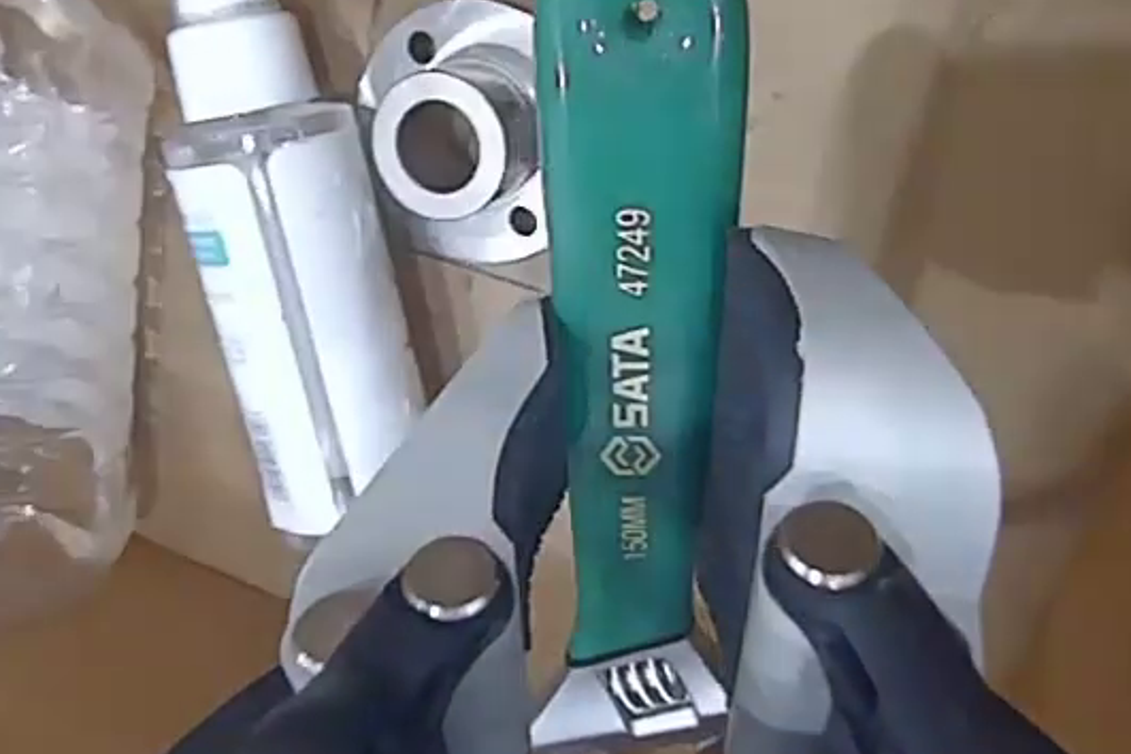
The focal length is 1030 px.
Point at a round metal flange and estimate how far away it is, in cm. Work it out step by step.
Pixel: (448, 90)
Edge pixels: (441, 2), (459, 259)
Size in pixels = sqrt((459 - 441)^2 + (259 - 2)^2) = 258 px
Actual size ≈ 5.4 cm
Distance from the camera = focal length * actual size / size in pixels = 1030 * 5.4 / 258 = 21.6 cm
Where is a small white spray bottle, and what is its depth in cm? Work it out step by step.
Pixel: (269, 169)
Edge pixels: (186, 230), (370, 175)
Size in pixels = sqrt((370 - 186)^2 + (230 - 175)^2) = 192 px
Actual size ≈ 3.8 cm
Distance from the camera = focal length * actual size / size in pixels = 1030 * 3.8 / 192 = 20.4 cm
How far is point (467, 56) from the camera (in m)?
0.207
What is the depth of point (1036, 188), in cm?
18.8
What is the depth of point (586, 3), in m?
0.096
